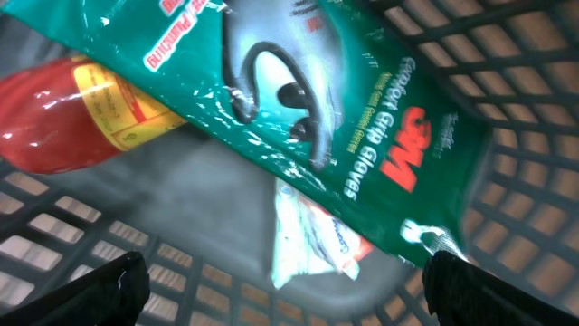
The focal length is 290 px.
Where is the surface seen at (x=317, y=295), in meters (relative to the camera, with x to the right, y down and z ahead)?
(0.026, 0.122, 0.272)

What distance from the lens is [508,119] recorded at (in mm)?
224

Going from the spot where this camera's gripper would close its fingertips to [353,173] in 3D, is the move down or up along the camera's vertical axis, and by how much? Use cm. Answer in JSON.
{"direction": "up", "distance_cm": 2.8}

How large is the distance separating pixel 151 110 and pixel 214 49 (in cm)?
5.1

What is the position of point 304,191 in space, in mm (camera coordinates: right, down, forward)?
(8, 16, 170)

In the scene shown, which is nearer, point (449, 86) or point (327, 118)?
point (327, 118)

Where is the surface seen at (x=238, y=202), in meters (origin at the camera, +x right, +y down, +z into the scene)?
(-0.042, 0.031, 0.239)

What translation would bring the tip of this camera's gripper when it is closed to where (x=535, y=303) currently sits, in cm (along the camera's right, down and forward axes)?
(5.3, -0.4, -3.3)

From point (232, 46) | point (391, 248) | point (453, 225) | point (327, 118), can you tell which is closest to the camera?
point (232, 46)

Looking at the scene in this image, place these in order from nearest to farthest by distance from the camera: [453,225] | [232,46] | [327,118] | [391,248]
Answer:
[232,46] < [327,118] < [391,248] < [453,225]

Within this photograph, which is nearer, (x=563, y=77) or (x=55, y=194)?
(x=563, y=77)

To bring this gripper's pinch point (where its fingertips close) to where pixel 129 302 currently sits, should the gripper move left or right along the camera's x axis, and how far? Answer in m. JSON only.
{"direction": "left", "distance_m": 0.047}

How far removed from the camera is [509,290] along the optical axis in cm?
6.8

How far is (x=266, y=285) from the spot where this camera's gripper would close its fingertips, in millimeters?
172

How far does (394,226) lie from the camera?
0.196m

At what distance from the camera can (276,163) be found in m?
0.161

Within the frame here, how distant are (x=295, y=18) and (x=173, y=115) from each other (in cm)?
8.9

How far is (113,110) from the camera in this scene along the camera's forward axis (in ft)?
0.505

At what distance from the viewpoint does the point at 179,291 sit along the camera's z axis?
0.639ft

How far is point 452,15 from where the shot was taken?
6.64 inches

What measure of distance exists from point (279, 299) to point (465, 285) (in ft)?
0.659

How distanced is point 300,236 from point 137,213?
0.409 feet

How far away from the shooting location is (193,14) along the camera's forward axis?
0.464 feet

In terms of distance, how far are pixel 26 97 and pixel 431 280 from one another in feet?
0.649

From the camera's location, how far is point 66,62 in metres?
0.150

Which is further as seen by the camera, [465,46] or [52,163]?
[465,46]

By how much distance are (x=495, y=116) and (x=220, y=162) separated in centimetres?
22.1
